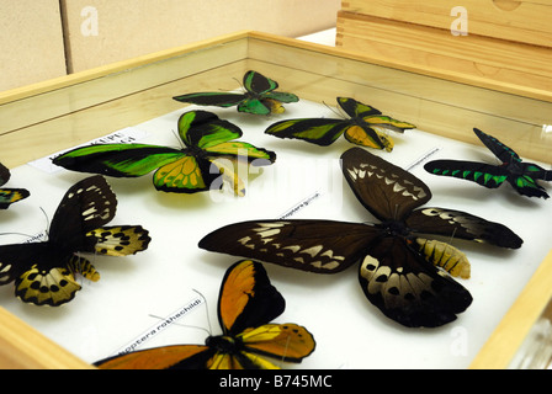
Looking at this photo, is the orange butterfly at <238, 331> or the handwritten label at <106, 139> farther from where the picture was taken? the handwritten label
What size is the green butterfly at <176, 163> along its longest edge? about 14.9 cm
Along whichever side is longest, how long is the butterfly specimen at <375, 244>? about 18.5 cm
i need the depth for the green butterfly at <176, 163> about 63.2 cm
